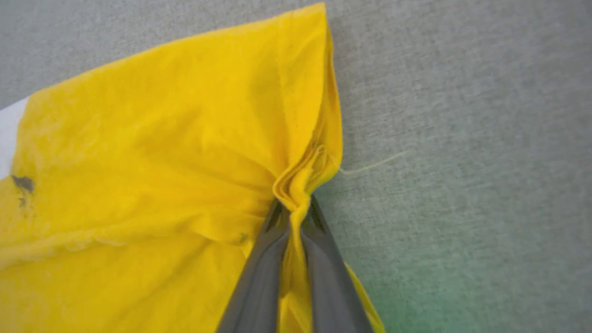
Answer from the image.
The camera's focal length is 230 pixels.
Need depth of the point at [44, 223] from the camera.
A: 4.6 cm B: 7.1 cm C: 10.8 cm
C
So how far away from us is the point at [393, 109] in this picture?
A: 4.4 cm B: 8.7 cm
B
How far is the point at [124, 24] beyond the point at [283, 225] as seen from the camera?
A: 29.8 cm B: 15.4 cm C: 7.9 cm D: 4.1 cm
D
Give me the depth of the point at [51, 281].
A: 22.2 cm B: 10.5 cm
B
